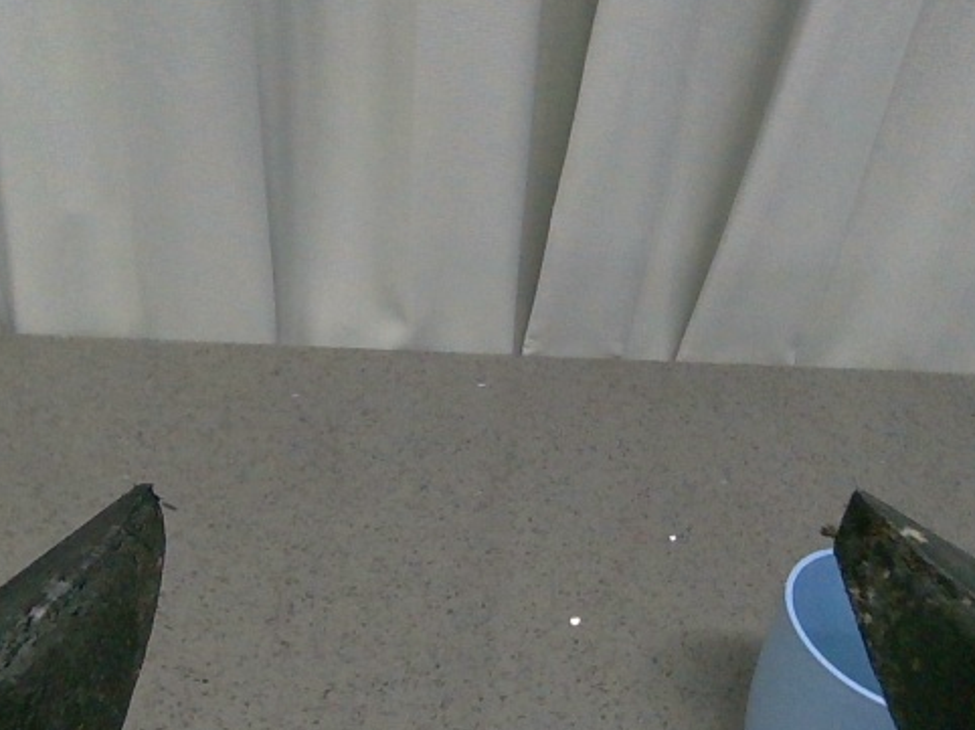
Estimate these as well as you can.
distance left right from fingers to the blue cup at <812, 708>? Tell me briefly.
For the blue cup at <812, 708>: 14.2 centimeters to the right.
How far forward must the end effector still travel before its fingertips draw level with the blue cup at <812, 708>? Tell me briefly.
The blue cup at <812, 708>: 12.3 centimeters.
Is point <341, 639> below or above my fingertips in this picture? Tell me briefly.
Point <341, 639> appears below the fingertips in the picture.
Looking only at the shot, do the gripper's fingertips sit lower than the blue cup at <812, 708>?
No.
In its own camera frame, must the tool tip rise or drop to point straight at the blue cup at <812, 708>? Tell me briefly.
In the picture, down.
